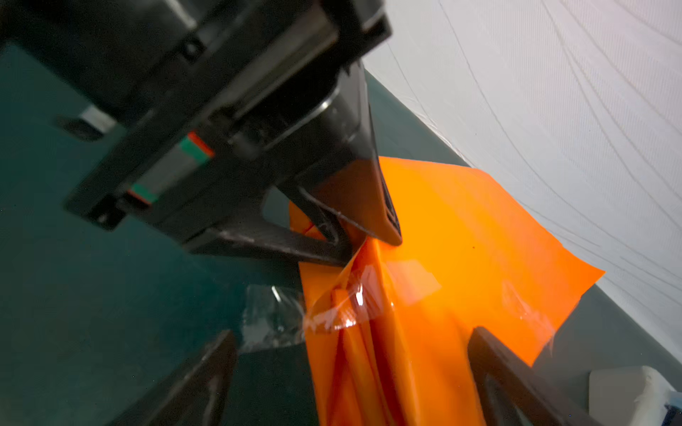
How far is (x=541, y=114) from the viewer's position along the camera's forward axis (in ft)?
1.27

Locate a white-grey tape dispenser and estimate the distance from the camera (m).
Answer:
(627, 395), 0.219 m

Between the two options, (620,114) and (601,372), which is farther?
(620,114)

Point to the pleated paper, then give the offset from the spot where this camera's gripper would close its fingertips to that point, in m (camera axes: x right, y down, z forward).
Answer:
(424, 331), offset (0.033, -0.003, 0.004)

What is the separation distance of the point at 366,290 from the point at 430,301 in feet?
0.10

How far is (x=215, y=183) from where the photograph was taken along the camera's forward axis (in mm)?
64

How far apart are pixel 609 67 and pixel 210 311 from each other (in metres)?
0.54

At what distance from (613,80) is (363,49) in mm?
472

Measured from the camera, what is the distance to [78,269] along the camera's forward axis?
0.12 metres

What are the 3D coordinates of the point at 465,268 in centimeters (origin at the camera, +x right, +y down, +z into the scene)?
(7.0, 3.3, 14.0)

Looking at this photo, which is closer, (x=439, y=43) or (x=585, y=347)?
(x=585, y=347)

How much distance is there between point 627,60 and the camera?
31.7cm

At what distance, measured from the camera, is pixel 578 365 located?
0.26 m

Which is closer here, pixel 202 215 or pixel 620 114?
pixel 202 215

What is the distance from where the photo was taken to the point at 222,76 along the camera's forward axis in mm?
49

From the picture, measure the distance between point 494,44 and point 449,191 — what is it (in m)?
0.35

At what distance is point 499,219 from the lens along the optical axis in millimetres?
207

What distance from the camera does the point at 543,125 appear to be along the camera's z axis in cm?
38.9

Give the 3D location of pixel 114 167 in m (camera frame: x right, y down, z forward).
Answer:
(-0.059, -0.010, 0.061)
